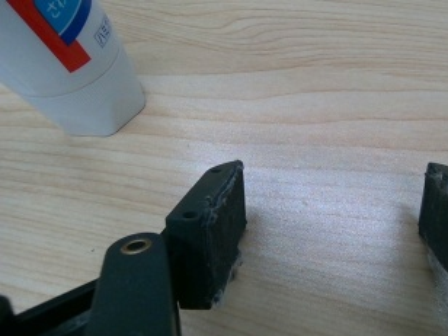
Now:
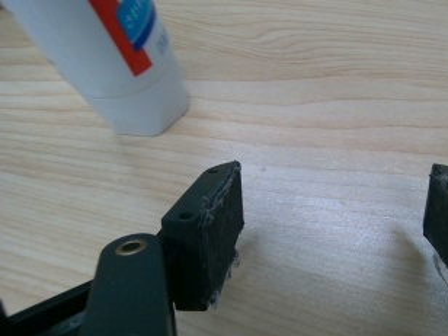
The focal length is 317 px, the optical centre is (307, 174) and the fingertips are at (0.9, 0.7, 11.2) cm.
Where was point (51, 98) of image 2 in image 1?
out of view
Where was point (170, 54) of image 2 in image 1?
[115, 47]
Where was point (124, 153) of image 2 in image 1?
[73, 155]
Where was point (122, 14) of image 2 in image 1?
[43, 2]
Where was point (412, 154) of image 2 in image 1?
[383, 149]
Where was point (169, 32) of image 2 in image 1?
[129, 24]
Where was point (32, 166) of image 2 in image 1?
out of view
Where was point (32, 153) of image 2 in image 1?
out of view
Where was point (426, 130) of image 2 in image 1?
[400, 122]
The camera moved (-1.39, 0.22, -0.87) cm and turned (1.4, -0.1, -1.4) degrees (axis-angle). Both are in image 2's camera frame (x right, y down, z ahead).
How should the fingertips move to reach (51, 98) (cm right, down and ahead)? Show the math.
In image 1: out of view, so can't triangulate
Depth ≈ 14.4 cm
Right of the camera ≈ -11.8 cm
Down from the camera ≈ -3.5 cm
Offset = (right, down, depth) - fingertips = (-11.8, -3.5, 14.4) - (0.9, 0.7, 11.2) = (-12.7, -4.2, 3.2) cm
Between the fingers? no
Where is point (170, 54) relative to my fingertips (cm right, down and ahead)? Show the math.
In image 1: (115, 47)
Lens distortion: small
Without the rotation = (115, 47) rotated by (-1.4, 0.1, 1.4) degrees = (121, 51)
Parallax in x = 121 - 170 = -49 px
Pixels from centre = 121 - 307 = -186 px
Depth = (focal length · move right - pixels from centre · move ahead) / parallax = (317 · (-1.39) - (-186) · (-0.87)) / (-49) = (-440.63 - 161.82) / (-49) = -602.45 / (-49) = 12.3 cm
Right of the camera = (x - centre x) · depth / focal length = (170 - 307) · 12.3 / 317 = -5.3 cm
Down from the camera = (y - centre y) · depth / focal length = (54 - 174) · 12.3 / 317 = -4.7 cm
Offset = (right, down, depth) - fingertips = (-5.3, -4.7, 12.3) - (0.9, 0.7, 11.2) = (-6.2, -5.4, 1.1) cm
Between the fingers? no
